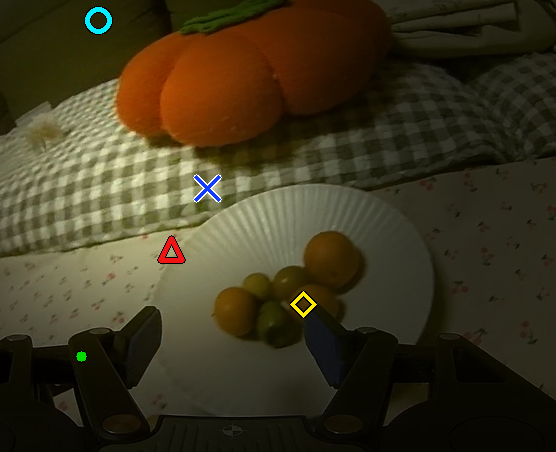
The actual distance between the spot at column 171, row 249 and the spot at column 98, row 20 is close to 717 mm.
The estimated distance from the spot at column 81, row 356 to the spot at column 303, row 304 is 199 mm.
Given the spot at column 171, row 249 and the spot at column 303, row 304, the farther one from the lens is the spot at column 171, row 249.
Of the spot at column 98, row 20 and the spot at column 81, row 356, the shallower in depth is the spot at column 81, row 356.
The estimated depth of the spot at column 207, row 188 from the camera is 393 mm.
